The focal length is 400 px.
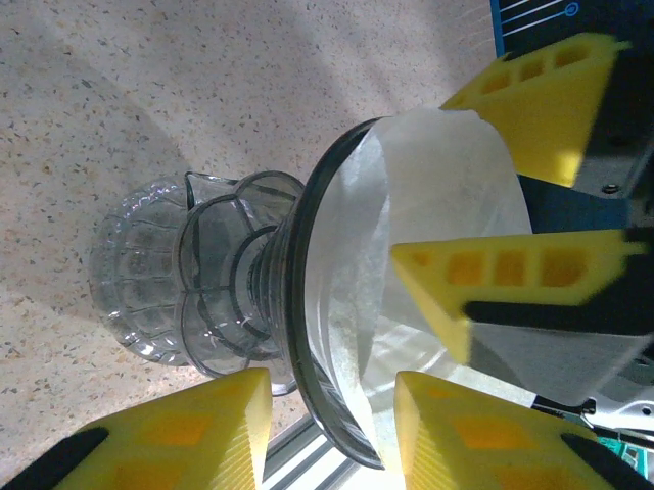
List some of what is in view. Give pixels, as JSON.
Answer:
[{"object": "coffee filter", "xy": [439, 204]}, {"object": "glass dripper", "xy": [235, 276]}]

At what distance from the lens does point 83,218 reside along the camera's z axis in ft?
0.688

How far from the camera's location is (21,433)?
0.622 ft

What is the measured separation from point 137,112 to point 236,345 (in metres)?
0.157

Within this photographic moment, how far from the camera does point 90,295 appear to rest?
212 millimetres

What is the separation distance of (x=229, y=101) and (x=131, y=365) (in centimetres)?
18.1

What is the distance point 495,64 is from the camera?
14.7 cm

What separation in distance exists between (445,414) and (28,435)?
0.216 metres

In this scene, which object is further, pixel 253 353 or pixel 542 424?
pixel 253 353

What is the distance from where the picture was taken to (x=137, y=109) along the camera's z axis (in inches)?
9.08

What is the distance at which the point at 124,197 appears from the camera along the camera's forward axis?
0.737ft

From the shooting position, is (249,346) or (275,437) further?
(275,437)

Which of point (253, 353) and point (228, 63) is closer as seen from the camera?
point (253, 353)

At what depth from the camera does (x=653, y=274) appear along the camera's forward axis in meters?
0.079

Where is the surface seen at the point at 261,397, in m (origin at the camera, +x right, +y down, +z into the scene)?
(-0.014, 0.032, 0.082)

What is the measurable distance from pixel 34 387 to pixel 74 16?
192 mm

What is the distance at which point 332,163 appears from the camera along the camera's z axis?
0.096 meters

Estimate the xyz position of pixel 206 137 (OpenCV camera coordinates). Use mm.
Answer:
(-79, -71, 262)
